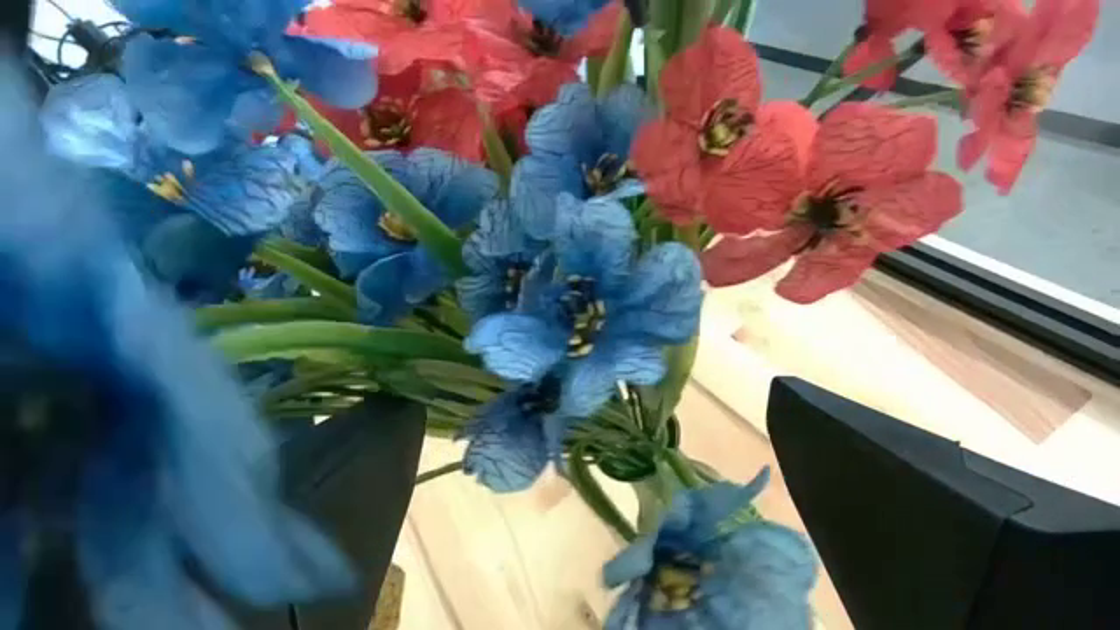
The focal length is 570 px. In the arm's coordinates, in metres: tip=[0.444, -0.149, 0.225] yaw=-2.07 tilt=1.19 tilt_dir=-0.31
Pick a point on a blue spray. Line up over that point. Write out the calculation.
Blue spray: pixel (560, 307)
Spot straight below the gripper: (611, 405)
Gap right in the picture: about 0.004 m
Gap up in the picture: about -0.003 m
Picture right, in the arm's axes = (cos(yaw), sin(yaw)) = (cos(-2.07), sin(-2.07)) = (-0.479, -0.878)
Picture up, in the arm's axes = (-sin(yaw), cos(yaw)) = (0.878, -0.479)
Move = gap right * picture right + gap up * picture up = 0.004 * (-0.479, -0.878) + (-0.003) * (0.878, -0.479) = (-0.005, -0.002) m
New position = tip + move = (0.444, -0.149) + (-0.005, -0.002) = (0.439, -0.151) m
Length of the move = sqrt((-0.005)^2 + (-0.002)^2) = 0.005 m
Lined up before moving (within 0.02 m)? 0.005 < 0.02, so yes
